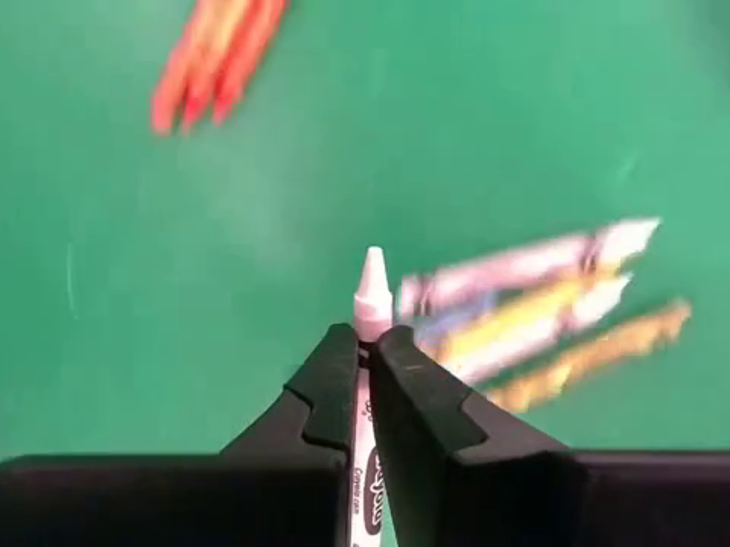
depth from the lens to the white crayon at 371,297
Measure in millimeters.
About 102mm from the camera.

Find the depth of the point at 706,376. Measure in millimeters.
I'd say 190mm.

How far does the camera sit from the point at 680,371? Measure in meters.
0.19m, roughly.

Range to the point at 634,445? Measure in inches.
Looks like 8in.

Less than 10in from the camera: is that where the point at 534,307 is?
Yes.

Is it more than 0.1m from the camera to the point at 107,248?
Yes.

